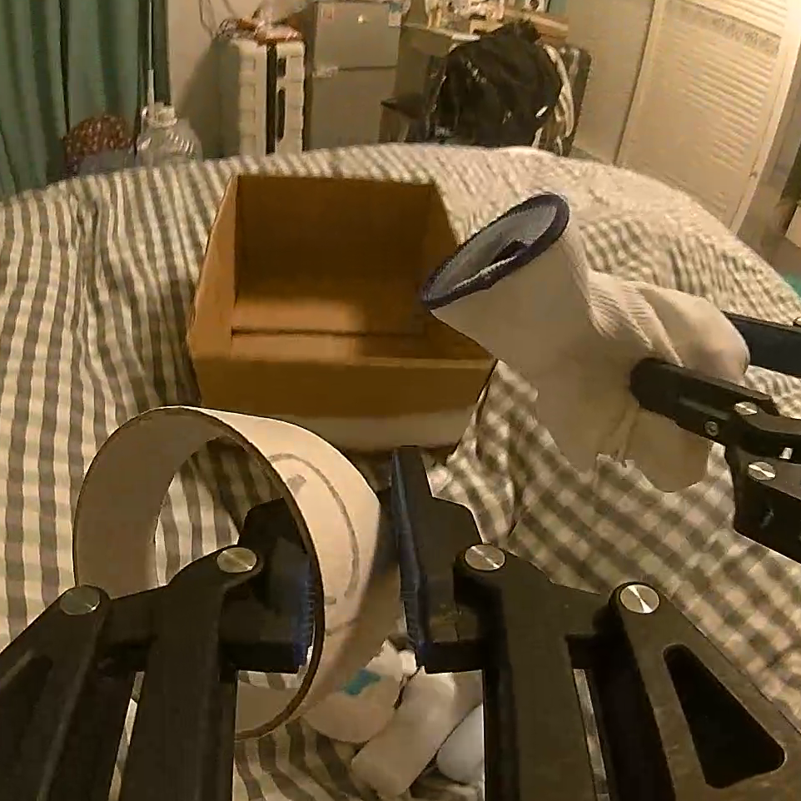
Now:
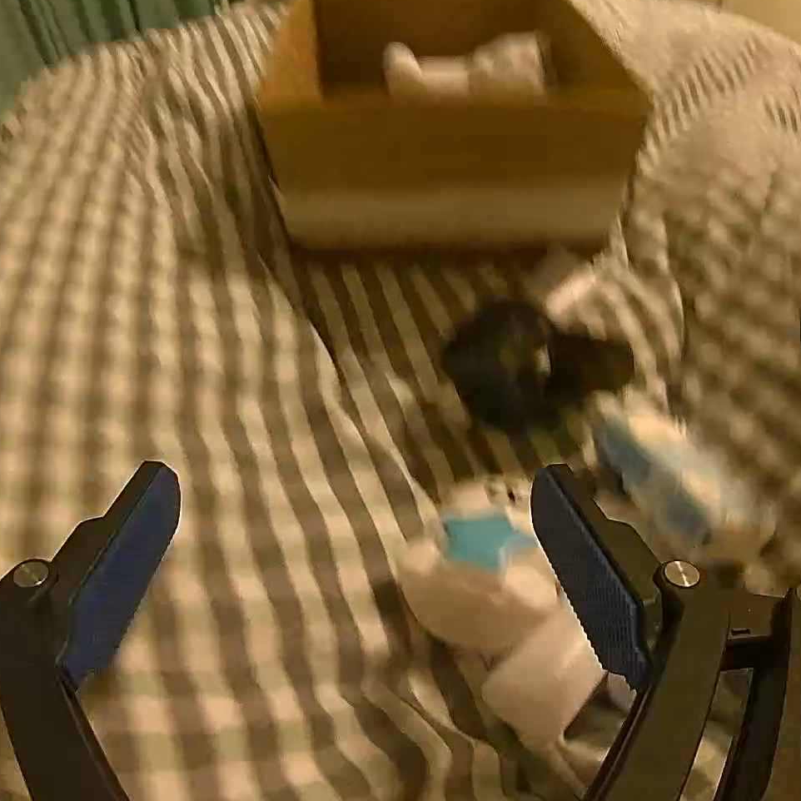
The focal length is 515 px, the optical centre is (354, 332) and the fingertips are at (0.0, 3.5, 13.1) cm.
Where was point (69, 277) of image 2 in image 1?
[43, 471]
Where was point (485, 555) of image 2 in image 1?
[354, 691]
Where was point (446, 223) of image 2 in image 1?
[332, 435]
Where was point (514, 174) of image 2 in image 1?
[384, 408]
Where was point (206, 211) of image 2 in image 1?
[139, 396]
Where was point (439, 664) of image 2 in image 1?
[324, 751]
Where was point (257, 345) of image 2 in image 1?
[189, 532]
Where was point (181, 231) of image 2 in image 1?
[122, 421]
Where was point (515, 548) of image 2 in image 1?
[374, 686]
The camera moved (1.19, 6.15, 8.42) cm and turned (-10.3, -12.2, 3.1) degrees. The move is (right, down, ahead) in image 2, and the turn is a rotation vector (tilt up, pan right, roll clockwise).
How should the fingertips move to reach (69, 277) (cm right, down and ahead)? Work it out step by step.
In image 1: (43, 471)
Lens distortion: too large to triangulate
Estimated depth ≈ 19.7 cm
Right of the camera ≈ -12.3 cm
Down from the camera ≈ -2.4 cm
From the fingertips = (right, down, depth) - fingertips = (-12.3, -2.4, 19.7) - (0.0, 3.5, 13.1) = (-12.3, -5.9, 6.6) cm
Would the fingertips close on that exact spot? no
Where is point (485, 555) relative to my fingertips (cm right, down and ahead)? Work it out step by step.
In image 1: (354, 691)
Lens distortion: too large to triangulate
Estimated depth ≈ 13.8 cm
Right of the camera ≈ 3.9 cm
Down from the camera ≈ 6.6 cm
From the fingertips = (right, down, depth) - fingertips = (3.9, 6.6, 13.8) - (0.0, 3.5, 13.1) = (3.9, 3.1, 0.7) cm
Would the fingertips close on that exact spot? no
